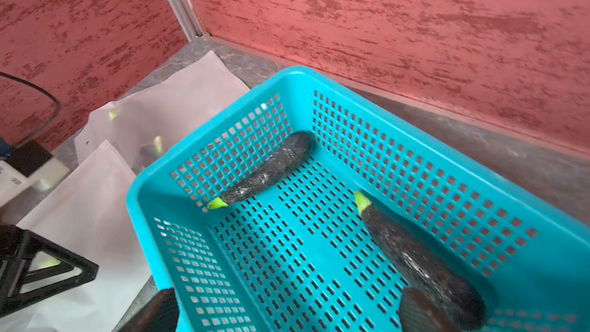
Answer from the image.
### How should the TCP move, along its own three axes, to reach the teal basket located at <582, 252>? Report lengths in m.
Go 0.201 metres right, 0.045 metres down and 0.070 metres forward.

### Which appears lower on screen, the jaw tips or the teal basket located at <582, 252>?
The jaw tips are lower in the camera image.

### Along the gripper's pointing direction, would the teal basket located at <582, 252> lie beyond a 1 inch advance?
Yes

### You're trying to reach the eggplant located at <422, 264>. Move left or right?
Right, as far as I can tell.

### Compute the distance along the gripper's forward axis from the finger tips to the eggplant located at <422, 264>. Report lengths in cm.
Estimated 11.7 centimetres.

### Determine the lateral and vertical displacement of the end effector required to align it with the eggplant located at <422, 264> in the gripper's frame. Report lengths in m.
The alignment correction needed for the eggplant located at <422, 264> in the gripper frame is 0.127 metres right and 0.106 metres down.

